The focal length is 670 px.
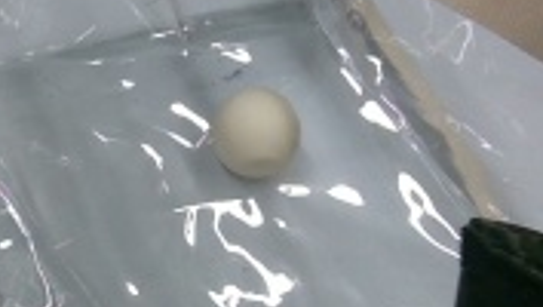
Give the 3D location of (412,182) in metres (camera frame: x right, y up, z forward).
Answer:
(0.068, -0.015, 0.343)

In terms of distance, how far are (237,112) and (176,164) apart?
0.04 meters

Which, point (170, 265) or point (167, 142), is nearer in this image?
point (170, 265)

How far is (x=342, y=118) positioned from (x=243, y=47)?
0.207 feet

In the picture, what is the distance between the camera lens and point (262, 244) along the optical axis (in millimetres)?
304

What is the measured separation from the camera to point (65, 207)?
0.29m

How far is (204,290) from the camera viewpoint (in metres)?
0.28

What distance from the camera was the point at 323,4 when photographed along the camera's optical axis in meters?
0.38

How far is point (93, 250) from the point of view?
28.1 cm

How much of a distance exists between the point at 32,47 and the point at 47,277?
0.12m

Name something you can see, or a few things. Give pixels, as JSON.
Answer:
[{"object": "clear bag", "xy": [213, 268]}]

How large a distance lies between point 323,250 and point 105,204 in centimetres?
10.2

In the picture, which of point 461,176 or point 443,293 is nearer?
point 443,293

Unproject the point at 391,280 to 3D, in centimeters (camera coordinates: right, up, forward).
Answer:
(5.4, -5.9, 31.2)

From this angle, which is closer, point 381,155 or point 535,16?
point 535,16

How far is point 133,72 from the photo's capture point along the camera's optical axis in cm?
33.3

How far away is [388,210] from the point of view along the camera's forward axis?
0.33 m

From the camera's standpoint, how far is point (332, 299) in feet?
0.98
